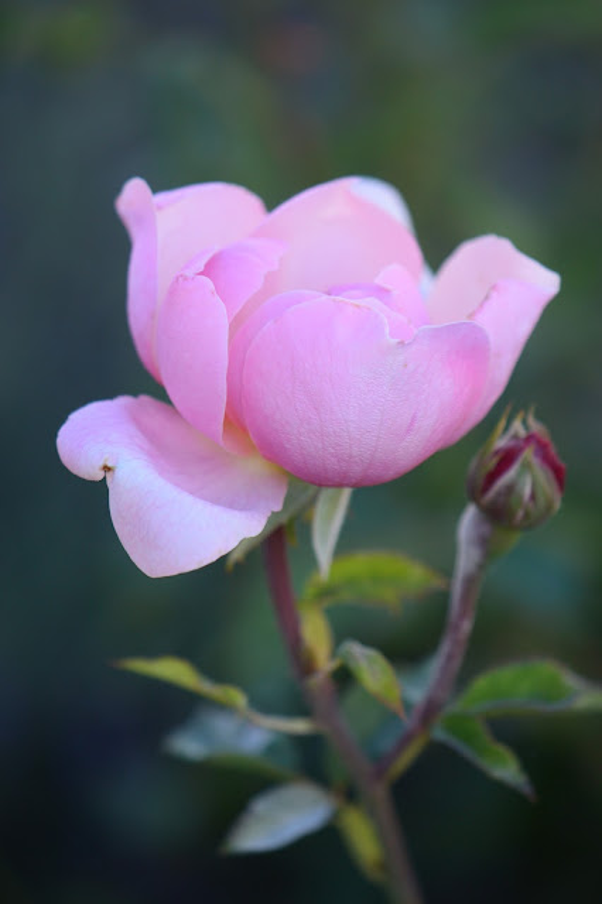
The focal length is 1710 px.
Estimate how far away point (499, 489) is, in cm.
29.2
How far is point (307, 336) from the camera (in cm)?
26.8
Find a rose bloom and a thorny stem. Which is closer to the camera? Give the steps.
Rose bloom: at (291, 356), depth ~ 27.0 cm
Thorny stem: at (338, 728), depth ~ 31.7 cm
Comparison: 27.0 < 31.7
Closer: rose bloom
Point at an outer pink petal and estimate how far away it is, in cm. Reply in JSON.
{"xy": [359, 391], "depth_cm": 27.1}
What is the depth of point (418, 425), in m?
0.274
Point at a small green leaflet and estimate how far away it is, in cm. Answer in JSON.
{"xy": [214, 691], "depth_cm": 30.5}
